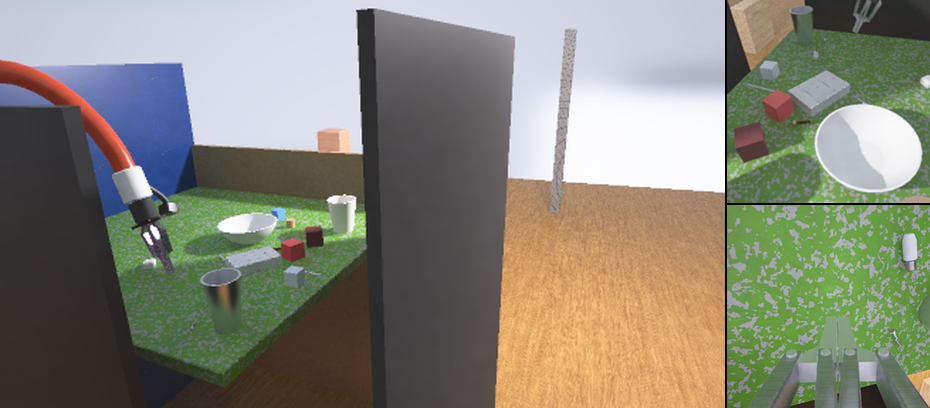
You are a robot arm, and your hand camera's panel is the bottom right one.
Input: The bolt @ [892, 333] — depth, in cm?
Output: about 23.8 centimetres
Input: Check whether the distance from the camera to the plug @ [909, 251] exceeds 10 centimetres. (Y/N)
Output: Y
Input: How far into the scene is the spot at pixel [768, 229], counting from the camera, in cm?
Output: about 16.0 centimetres
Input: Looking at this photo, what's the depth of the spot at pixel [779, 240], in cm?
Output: about 16.5 centimetres
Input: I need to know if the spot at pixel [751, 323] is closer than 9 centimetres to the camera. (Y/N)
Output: N
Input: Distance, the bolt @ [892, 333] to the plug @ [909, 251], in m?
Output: about 0.105 metres
